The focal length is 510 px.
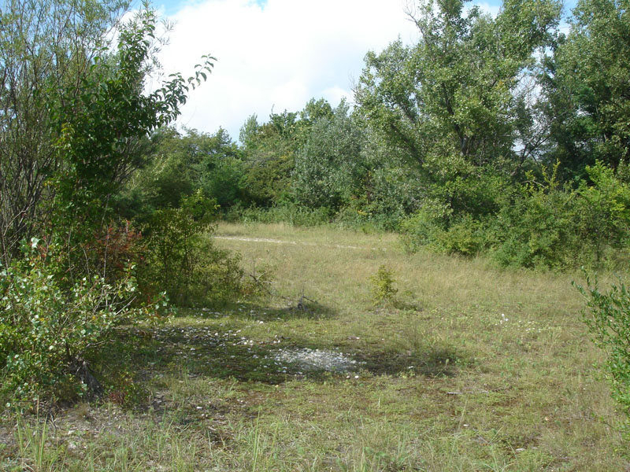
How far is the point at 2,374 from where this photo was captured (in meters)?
4.68

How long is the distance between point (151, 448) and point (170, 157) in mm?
20525

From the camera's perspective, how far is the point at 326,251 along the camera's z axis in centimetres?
1666

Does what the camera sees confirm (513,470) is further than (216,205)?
No

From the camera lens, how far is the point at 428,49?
1741cm

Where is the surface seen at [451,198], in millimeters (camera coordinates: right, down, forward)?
(4603, -1260, 17109)

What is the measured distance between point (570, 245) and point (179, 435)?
41.4 feet

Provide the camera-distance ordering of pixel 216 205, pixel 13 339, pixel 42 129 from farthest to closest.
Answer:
pixel 216 205
pixel 42 129
pixel 13 339

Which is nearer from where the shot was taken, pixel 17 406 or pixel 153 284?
pixel 17 406

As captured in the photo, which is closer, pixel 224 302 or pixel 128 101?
pixel 128 101

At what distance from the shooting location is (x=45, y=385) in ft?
14.7

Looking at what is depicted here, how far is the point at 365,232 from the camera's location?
2375 cm

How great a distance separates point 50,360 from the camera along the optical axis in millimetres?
4477

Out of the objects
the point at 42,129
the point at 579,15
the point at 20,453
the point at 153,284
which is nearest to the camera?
the point at 20,453

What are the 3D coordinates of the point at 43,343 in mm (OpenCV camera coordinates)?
(-2276, 902, 4262)

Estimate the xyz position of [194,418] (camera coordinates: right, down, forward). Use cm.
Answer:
(-107, 163, 452)

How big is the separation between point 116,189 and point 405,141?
13.3 metres

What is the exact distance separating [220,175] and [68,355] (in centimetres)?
2648

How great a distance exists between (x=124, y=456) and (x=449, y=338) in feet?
18.0

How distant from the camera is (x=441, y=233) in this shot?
52.2ft

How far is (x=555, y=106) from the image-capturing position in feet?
76.6

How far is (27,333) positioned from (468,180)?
14563mm

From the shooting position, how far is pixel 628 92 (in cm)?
2077
